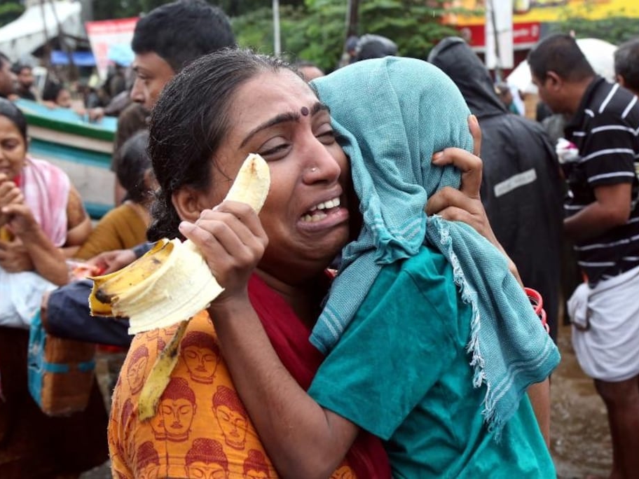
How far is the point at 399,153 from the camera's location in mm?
1455

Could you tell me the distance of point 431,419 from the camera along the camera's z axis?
1338mm

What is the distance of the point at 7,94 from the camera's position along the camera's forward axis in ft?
20.9

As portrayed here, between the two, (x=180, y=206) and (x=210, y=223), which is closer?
(x=210, y=223)

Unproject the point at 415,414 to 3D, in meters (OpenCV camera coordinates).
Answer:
(0.16, 0.30, 1.35)

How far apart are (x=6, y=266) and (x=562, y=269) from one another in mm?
4351

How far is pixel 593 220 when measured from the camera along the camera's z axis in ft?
12.4

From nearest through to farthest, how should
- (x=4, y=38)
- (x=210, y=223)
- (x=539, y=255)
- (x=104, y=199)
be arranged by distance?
(x=210, y=223) < (x=539, y=255) < (x=104, y=199) < (x=4, y=38)

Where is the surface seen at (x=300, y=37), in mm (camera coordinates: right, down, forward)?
(-368, -3989, 15621)

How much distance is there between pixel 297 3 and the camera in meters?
22.5

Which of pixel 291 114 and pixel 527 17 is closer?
pixel 291 114

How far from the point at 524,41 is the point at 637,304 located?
16008mm

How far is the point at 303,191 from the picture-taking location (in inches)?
54.0

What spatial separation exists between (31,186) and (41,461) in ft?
4.12

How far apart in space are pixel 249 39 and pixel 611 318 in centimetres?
1506

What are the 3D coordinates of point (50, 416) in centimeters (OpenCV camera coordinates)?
(-115, 76, 336)

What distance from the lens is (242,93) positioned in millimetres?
1379

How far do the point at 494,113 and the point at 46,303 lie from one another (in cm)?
201

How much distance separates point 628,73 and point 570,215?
114cm

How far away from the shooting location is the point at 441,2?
1469cm

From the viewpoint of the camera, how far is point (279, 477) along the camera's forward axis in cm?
126

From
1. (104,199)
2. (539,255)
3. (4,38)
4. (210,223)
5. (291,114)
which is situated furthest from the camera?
(4,38)
